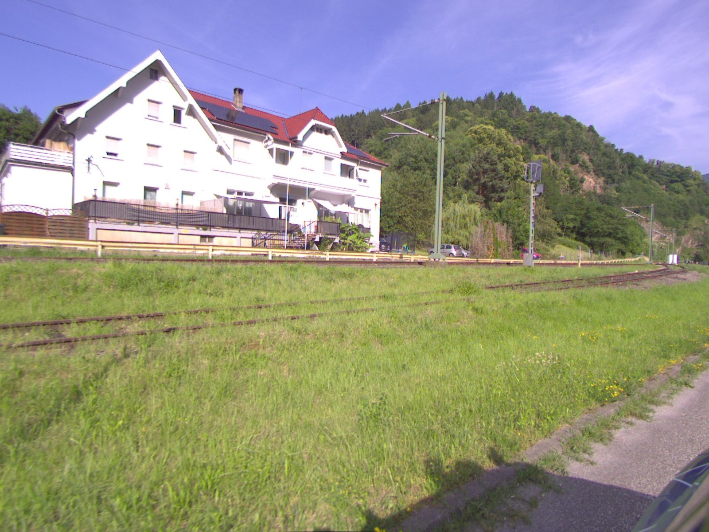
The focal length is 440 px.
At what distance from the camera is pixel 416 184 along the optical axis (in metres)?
64.3

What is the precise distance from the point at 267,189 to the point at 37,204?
48.1 feet

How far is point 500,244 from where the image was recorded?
158ft

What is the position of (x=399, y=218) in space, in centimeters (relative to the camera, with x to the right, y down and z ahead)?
(691, -706, 6778)

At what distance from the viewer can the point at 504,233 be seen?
4943 centimetres

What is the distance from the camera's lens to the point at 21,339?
4969 millimetres

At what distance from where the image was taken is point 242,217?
2824 centimetres

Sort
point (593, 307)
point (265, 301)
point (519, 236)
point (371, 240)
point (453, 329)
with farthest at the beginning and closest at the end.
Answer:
point (519, 236) → point (371, 240) → point (593, 307) → point (265, 301) → point (453, 329)

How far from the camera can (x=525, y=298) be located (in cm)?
1095

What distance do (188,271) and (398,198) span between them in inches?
2023

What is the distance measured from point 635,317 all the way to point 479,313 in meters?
4.30

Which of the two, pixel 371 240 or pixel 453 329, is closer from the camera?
pixel 453 329

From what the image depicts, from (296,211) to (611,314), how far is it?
1084 inches

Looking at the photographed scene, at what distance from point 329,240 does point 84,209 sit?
1505 cm

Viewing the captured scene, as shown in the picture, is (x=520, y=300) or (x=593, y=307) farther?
(x=593, y=307)

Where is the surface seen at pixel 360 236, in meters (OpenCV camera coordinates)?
(0.40, -2.21, 34.94)

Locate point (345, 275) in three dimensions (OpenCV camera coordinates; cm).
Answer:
(-30, 31, 1416)

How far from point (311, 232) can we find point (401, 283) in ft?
75.3

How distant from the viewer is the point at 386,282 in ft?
46.9

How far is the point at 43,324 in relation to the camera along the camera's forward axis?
6.12 metres

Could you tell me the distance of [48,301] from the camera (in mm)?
8047

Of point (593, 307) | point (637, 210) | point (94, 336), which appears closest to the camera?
point (94, 336)
